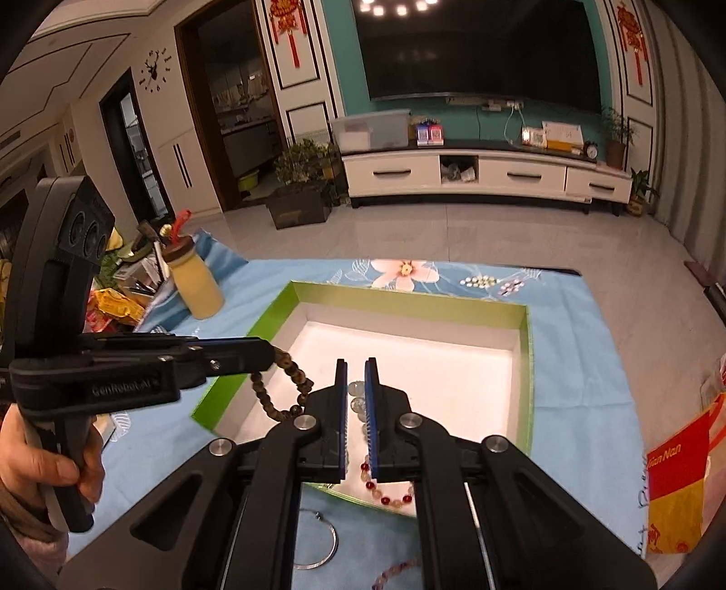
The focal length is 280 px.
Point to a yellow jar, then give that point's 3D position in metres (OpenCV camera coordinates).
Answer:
(197, 286), at (-0.270, -0.016, 0.415)

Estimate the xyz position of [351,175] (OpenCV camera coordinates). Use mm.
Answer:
(-39, -768, 1670)

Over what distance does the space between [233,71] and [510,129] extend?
12.056 feet

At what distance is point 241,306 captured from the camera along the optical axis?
0.448 m

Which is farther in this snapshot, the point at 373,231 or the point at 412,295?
the point at 373,231

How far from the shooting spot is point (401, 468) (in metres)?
0.066

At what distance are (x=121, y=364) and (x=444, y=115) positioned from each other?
203.5 centimetres

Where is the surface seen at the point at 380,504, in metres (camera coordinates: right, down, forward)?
(0.019, 0.178, 0.190)

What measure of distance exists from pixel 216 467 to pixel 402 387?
0.246 meters

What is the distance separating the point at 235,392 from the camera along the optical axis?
0.864 ft

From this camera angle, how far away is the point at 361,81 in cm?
149.8

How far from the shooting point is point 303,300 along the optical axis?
0.356m

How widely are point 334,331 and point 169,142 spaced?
2993 millimetres

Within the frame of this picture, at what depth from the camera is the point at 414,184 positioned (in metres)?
1.620

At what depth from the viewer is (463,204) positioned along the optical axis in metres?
1.655

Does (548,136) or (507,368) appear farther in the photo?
(548,136)

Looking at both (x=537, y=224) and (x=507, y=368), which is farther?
(x=537, y=224)

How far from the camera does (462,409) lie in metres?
0.248
